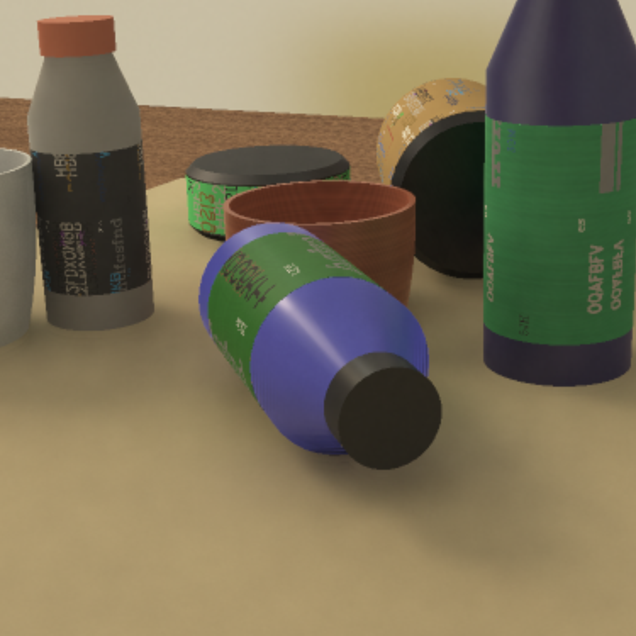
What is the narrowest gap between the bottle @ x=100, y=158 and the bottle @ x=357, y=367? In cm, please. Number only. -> 7
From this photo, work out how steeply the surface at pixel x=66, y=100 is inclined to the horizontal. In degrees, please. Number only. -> 68
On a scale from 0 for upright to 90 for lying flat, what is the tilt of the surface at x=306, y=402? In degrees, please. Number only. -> 3
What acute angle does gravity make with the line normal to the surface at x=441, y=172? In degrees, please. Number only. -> 90
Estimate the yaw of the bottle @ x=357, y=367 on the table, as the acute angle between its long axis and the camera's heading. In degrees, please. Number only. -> 17
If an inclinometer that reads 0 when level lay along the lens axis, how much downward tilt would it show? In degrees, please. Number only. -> 18
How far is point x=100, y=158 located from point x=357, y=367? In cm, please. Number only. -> 19
